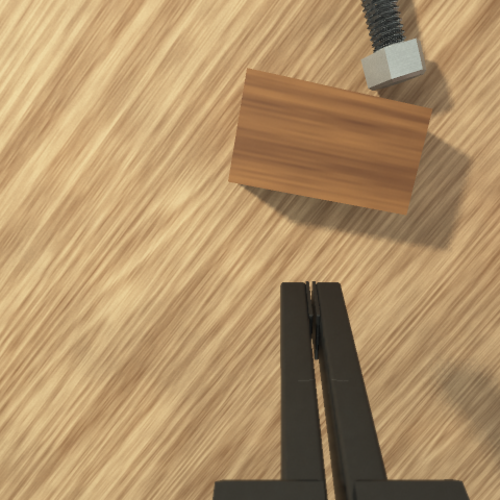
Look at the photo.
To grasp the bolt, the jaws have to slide right.
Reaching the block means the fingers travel 1 cm to the right, 4 cm up and 7 cm forward.
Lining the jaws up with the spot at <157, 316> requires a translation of 7 cm to the left and 6 cm down.
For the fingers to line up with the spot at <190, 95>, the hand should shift 5 cm to the left.
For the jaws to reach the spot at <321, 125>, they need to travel 1 cm to the right, 4 cm up and 7 cm forward.
